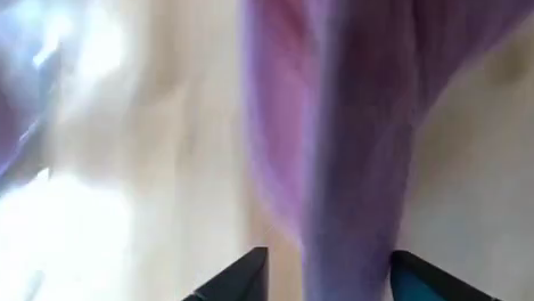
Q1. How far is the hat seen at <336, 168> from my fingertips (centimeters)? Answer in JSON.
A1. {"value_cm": 3.2}

